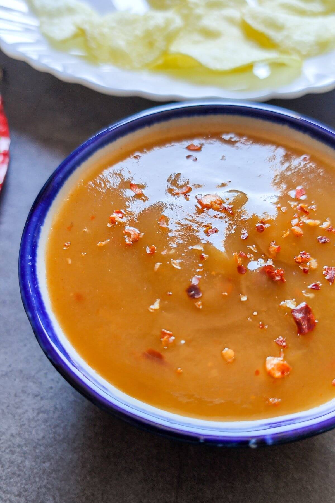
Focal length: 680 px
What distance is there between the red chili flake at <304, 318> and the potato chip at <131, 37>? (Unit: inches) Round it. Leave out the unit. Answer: 6
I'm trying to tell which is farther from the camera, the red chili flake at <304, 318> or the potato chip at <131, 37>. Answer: potato chip
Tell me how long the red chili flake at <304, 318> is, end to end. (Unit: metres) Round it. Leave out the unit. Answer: 0.01
